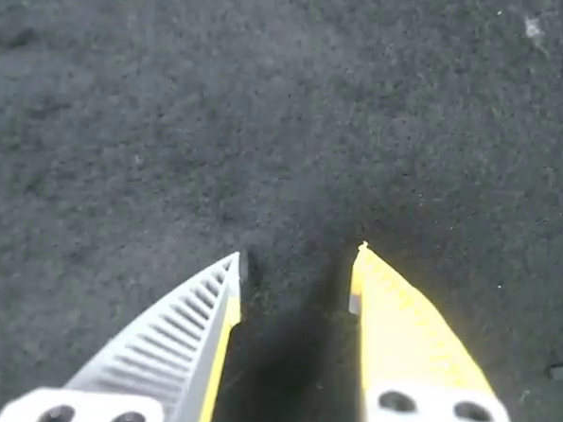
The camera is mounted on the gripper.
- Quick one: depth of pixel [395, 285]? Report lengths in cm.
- 11 cm
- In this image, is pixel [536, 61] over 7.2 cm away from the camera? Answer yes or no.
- yes
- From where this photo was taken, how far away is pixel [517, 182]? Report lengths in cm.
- 15 cm
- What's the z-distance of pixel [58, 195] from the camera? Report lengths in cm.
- 12 cm
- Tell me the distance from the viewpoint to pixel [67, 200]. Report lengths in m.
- 0.12 m
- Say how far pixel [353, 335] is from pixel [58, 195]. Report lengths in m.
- 0.10 m
